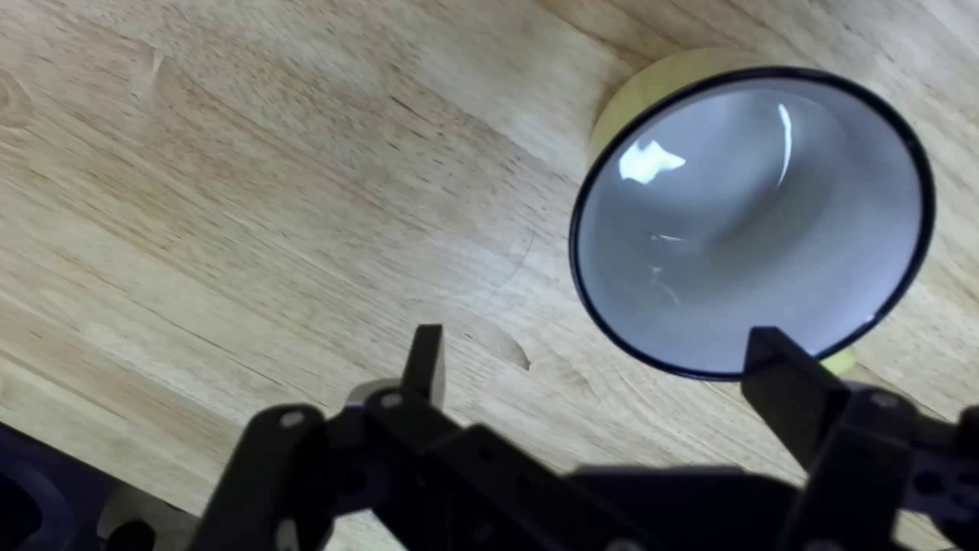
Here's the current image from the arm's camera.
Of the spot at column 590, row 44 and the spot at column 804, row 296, the spot at column 804, row 296 is higher.
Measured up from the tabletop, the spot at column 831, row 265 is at 0.062 m.
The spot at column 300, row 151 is 0.000 m above the tabletop.
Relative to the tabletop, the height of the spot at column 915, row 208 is 0.085 m.
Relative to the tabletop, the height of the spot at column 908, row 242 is 0.084 m.
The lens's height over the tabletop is 0.237 m.
